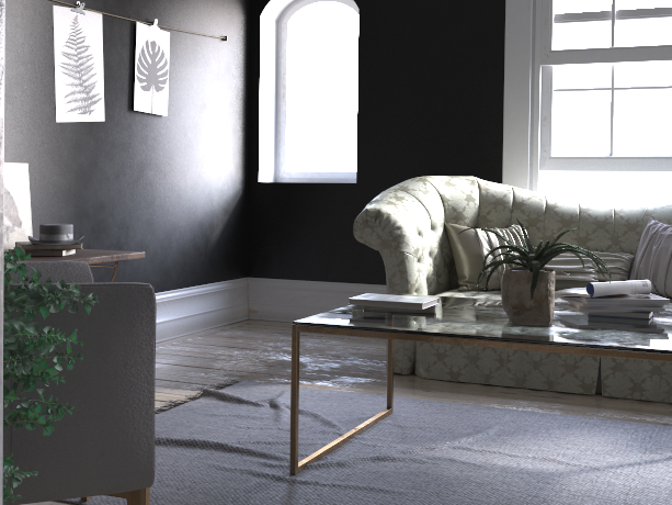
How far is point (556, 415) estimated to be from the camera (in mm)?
4605

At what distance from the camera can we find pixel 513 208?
6.19 meters

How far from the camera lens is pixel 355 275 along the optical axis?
7376 millimetres

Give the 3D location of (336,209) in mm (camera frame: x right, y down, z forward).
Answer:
(-2, -331, 7403)

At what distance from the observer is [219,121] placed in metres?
7.21

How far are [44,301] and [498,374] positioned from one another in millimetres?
3714

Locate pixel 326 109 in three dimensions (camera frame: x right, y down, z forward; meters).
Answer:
(-0.08, -1.15, 7.76)

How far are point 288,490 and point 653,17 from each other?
4419 millimetres

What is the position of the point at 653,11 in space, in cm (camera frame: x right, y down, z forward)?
(208, -157, 639)

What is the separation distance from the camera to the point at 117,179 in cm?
603

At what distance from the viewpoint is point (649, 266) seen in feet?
18.5

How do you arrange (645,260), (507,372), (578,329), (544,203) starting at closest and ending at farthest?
1. (578,329)
2. (507,372)
3. (645,260)
4. (544,203)

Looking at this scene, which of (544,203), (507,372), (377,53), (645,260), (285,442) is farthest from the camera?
(377,53)

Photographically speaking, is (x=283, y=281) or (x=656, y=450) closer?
(x=656, y=450)

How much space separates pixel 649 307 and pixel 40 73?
11.3 feet

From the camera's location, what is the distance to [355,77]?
25.1ft

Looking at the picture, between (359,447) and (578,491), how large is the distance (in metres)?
0.91

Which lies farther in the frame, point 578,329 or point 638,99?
point 638,99

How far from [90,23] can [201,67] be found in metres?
1.32

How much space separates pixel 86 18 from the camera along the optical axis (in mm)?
5655

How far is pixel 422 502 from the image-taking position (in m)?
3.31

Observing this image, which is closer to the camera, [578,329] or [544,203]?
[578,329]

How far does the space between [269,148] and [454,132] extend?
1590 millimetres
